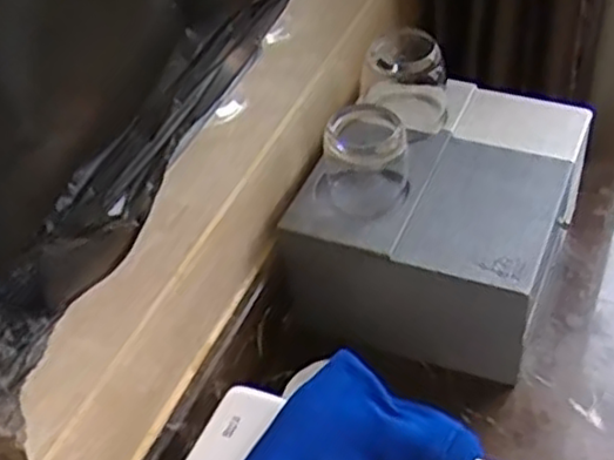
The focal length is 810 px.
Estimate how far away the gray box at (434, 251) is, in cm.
78.9
